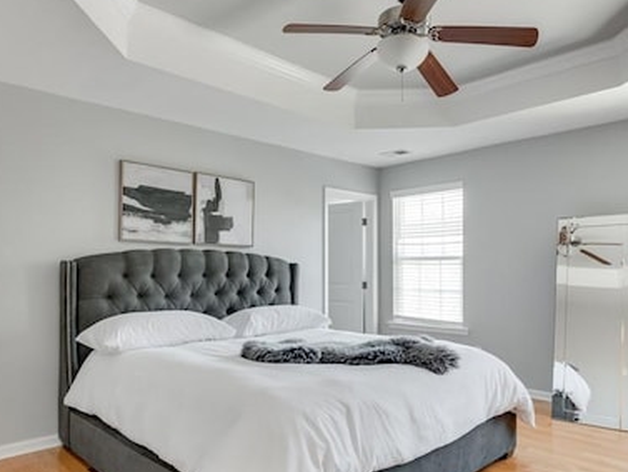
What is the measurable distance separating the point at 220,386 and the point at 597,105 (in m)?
3.35

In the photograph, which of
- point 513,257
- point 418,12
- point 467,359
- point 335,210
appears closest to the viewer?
point 418,12

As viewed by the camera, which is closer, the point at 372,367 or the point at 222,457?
the point at 222,457

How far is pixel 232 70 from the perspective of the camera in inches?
132

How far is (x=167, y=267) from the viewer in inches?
144

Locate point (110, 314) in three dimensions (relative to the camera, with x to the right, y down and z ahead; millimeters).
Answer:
(-1369, 535, 3266)

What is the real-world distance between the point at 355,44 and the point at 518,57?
45.3 inches

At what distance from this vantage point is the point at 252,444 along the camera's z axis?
1.71m

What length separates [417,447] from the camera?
2.14 metres

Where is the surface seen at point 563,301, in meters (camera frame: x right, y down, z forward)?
(2.08, 0.55, 4.11)

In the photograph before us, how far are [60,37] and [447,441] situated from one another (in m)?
2.81

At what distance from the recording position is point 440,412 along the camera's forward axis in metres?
2.31

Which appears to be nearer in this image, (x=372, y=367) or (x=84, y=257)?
(x=372, y=367)

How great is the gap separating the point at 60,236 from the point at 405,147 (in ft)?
10.2

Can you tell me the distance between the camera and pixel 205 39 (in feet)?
10.4

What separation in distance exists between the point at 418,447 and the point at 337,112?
109 inches

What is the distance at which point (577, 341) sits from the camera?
3.99 metres

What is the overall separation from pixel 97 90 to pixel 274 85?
1188 millimetres

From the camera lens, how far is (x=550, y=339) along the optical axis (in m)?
4.33

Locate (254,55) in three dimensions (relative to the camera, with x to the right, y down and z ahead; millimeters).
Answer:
(-405, -1196, 3425)

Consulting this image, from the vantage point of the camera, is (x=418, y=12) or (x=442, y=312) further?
(x=442, y=312)

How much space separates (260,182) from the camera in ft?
14.9

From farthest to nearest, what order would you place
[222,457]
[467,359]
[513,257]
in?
[513,257] > [467,359] > [222,457]
